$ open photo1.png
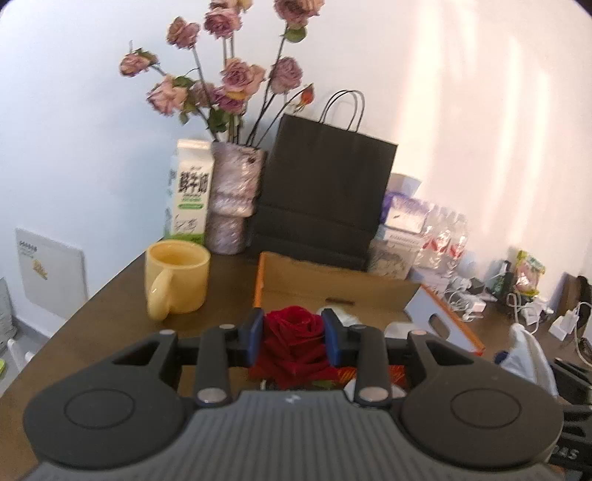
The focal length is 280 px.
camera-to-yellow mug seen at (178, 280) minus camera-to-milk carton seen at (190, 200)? About -16.4 cm
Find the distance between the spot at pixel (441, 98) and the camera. About 60.1 cm
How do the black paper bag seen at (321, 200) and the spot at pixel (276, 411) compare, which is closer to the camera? The spot at pixel (276, 411)
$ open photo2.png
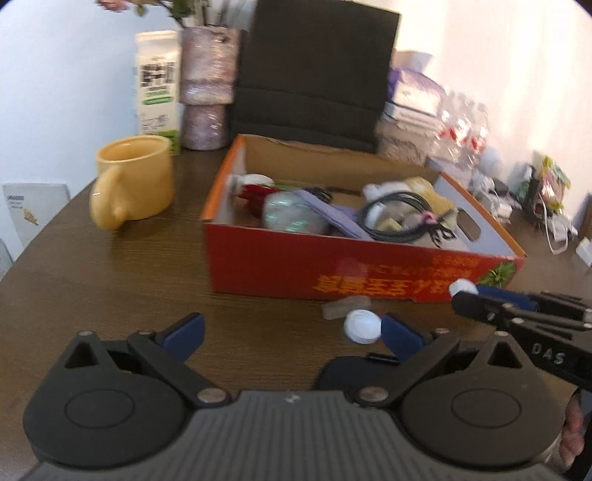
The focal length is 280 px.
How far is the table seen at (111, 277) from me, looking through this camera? About 21.6 cm
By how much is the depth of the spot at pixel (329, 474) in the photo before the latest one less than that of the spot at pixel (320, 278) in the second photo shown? 18.1 cm
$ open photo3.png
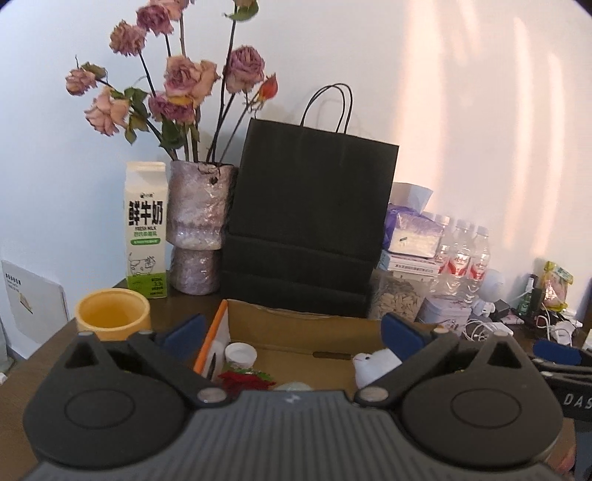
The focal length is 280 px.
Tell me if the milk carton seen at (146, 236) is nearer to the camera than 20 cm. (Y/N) N
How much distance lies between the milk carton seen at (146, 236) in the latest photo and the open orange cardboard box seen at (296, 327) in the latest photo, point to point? About 27.8 cm
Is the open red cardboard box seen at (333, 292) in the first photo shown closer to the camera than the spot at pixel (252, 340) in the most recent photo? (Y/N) N
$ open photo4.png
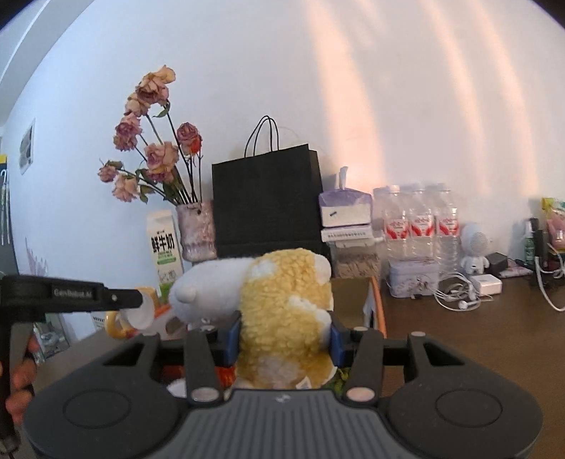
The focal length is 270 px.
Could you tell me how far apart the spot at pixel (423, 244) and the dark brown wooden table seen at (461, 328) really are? About 25.8 cm
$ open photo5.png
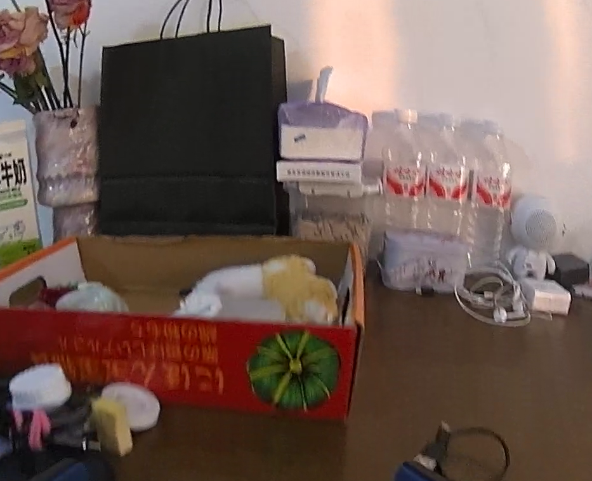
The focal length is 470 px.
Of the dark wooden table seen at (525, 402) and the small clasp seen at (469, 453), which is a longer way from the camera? The dark wooden table
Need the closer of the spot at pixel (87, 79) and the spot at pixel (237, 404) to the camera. The spot at pixel (237, 404)
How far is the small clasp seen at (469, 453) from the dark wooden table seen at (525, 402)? About 9.6 cm
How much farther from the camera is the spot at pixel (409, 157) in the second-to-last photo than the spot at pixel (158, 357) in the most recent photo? 28.1 cm
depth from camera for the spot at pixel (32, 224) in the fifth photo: About 63.3 cm
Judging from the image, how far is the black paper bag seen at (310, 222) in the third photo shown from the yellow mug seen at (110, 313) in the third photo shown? About 33.5 cm
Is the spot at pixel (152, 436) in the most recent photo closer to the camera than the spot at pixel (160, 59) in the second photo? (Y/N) Y
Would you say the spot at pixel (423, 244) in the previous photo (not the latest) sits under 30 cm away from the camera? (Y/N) N
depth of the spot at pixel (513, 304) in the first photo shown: About 68.0 cm
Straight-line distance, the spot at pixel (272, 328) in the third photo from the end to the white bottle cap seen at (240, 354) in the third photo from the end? About 6.1 cm
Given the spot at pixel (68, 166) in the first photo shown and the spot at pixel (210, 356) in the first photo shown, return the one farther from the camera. The spot at pixel (68, 166) in the first photo shown
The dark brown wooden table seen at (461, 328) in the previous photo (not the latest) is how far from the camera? About 32.3 cm
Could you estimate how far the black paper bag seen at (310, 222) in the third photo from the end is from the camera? About 45.4 cm
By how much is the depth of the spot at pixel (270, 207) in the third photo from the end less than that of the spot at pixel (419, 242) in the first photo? 10.8 cm
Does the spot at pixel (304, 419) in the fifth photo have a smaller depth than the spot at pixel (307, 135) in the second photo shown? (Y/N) Y
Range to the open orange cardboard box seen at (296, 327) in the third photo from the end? About 37.2 cm
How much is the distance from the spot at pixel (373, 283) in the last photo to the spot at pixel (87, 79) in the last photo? About 57.5 cm
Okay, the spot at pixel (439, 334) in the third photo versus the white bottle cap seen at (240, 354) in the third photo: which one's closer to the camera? The spot at pixel (439, 334) in the third photo
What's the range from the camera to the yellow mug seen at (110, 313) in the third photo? About 29.6 cm
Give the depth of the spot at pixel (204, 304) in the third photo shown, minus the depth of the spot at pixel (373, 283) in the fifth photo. -13.0 cm
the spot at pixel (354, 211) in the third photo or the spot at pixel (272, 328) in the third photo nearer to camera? The spot at pixel (272, 328) in the third photo
